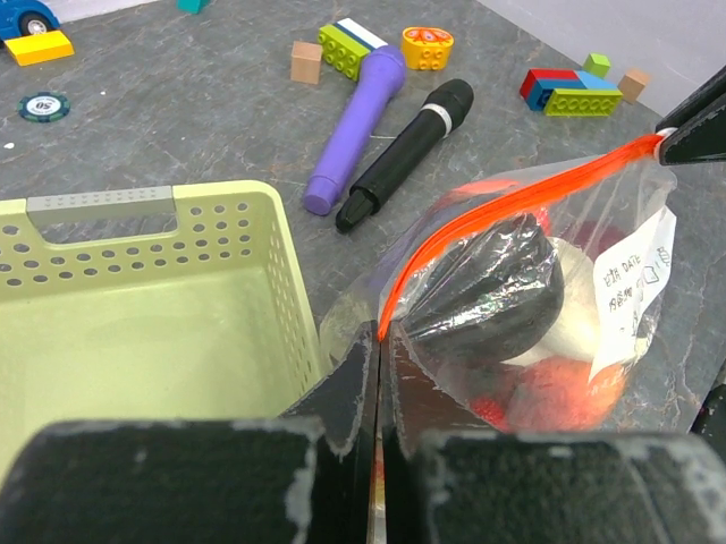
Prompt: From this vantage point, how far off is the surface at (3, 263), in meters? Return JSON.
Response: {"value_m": 0.312}

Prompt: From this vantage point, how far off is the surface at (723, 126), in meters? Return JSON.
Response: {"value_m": 0.213}

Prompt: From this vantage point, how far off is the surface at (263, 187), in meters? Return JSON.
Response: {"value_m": 0.326}

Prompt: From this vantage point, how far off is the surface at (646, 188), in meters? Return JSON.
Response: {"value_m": 0.228}

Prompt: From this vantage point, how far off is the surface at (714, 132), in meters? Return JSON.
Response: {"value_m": 0.216}

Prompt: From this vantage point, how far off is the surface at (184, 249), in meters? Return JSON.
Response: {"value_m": 0.351}

